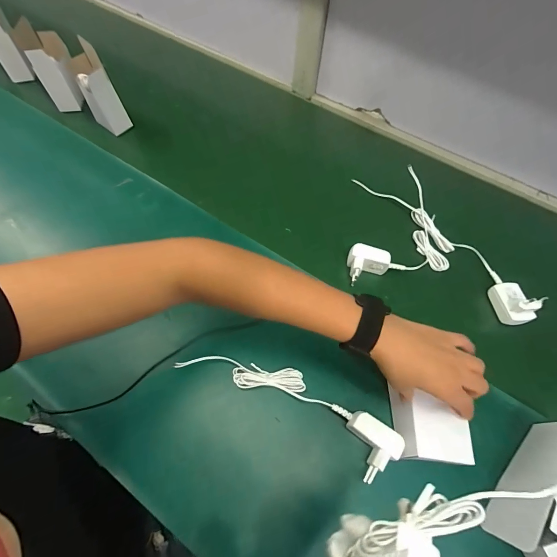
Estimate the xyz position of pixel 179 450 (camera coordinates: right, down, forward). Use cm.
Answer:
(-12.4, 21.5, 38.9)

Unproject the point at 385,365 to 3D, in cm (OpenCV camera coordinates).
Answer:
(10.2, 8.3, 29.5)

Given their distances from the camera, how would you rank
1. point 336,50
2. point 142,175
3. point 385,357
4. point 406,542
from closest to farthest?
point 406,542
point 385,357
point 142,175
point 336,50

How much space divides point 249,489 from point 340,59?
0.770m

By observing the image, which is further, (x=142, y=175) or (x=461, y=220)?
(x=461, y=220)

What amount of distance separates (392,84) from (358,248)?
0.396 m

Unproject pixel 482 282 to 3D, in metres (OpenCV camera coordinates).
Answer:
(0.314, 0.006, 0.479)

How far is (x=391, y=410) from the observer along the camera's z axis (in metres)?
0.359

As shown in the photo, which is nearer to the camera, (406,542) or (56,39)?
(406,542)

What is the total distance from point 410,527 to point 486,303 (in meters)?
0.384

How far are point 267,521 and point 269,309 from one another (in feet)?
0.773

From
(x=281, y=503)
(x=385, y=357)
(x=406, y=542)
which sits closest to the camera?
(x=406, y=542)

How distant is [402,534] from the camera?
7.82 inches

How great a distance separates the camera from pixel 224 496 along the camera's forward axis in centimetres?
35.3

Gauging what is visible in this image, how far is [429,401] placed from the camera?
1.151 ft

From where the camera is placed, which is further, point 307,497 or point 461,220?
point 461,220

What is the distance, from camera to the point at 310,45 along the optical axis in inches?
25.55

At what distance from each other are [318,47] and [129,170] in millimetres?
461

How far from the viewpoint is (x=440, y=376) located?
29.9cm

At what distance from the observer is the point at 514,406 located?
40.1cm

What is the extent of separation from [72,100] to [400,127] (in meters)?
0.684

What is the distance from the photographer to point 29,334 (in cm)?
21.7

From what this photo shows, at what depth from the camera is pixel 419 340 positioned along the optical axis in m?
0.293
